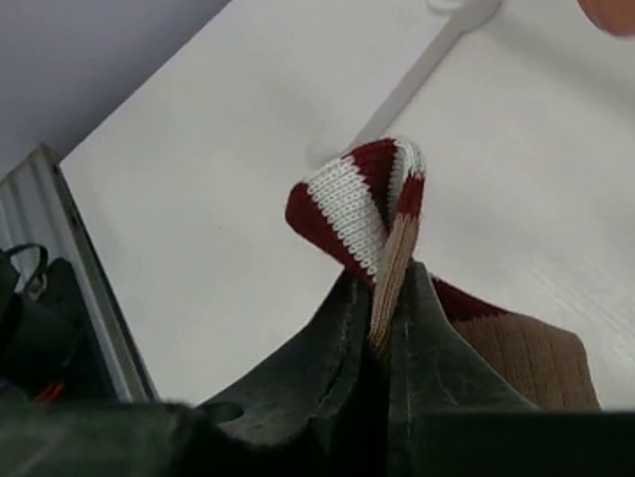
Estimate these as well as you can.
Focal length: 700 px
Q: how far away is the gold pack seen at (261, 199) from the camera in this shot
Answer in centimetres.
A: gold pack not found
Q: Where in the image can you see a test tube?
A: not visible
Q: what is distance of the brown sock seen at (356, 203) to the camera
Answer in centimetres.
A: around 13cm
Q: Point (510, 416) from point (345, 351), distance, in centimetres?
A: around 6cm
